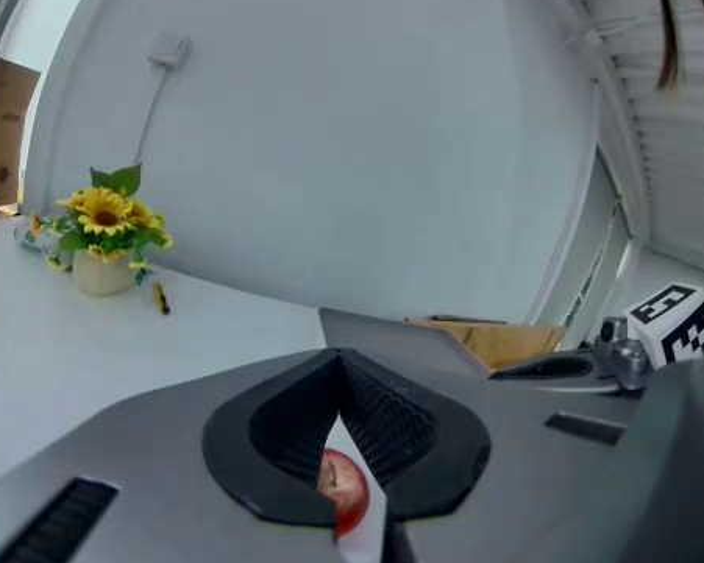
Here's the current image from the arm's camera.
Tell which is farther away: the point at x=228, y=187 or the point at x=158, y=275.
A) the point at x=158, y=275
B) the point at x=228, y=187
B) the point at x=228, y=187
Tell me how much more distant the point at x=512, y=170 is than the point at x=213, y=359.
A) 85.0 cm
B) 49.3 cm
B) 49.3 cm
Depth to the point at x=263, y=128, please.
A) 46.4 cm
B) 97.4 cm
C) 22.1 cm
A) 46.4 cm
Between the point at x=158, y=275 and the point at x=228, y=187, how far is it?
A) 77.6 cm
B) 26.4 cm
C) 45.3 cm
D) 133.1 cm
B) 26.4 cm
